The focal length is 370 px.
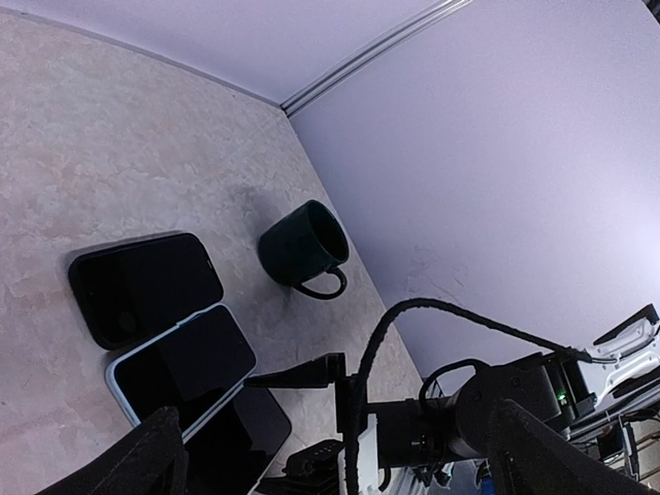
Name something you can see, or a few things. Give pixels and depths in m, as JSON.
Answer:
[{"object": "dark green mug", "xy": [302, 245], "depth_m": 0.424}]

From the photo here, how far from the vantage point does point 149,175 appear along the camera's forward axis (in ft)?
1.133

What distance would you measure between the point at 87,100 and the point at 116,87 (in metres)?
0.057

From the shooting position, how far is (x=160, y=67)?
440 mm

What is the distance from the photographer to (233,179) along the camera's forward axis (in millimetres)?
484

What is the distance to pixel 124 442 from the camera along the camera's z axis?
0.227 ft

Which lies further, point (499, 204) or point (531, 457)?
point (499, 204)

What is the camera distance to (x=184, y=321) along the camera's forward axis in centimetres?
29.4

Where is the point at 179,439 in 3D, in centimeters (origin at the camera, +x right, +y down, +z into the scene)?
(-4.6, 5.8, 9.4)

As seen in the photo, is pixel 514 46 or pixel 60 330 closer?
pixel 60 330

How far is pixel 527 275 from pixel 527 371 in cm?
58.0

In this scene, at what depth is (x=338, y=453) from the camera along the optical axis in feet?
0.614

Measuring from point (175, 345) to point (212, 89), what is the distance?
44.8 cm

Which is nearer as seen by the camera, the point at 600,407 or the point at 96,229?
the point at 96,229

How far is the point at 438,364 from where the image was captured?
2.579 ft

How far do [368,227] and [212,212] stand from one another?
0.469 metres

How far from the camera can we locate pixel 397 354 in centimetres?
68.4

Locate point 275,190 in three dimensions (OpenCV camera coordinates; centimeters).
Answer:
(-8.9, -9.4, 57.9)
